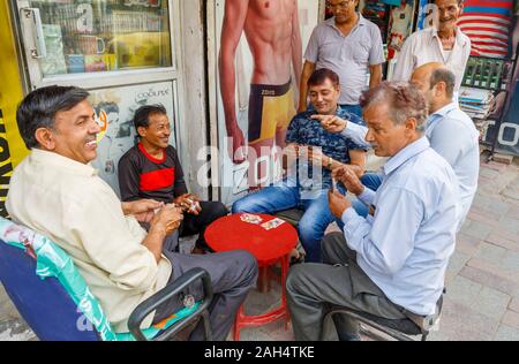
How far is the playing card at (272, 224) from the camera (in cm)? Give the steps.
Edge pixels: (263, 228), (283, 220)
True size ≈ 13.9 cm
Size in pixels = √((283 − 263)² + (228 − 220)²) = 22 px
Focal length ≈ 390 px
Distance = focal length × true size ÷ size in pixels = 390 × 13.9 ÷ 22 = 246.4 cm
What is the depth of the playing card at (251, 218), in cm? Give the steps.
Edge pixels: (239, 217), (262, 220)
True size ≈ 15.1 cm
Size in pixels = √((262 − 239)² + (220 − 217)²) = 23 px
Distance = focal length × true size ÷ size in pixels = 390 × 15.1 ÷ 23 = 256.0 cm
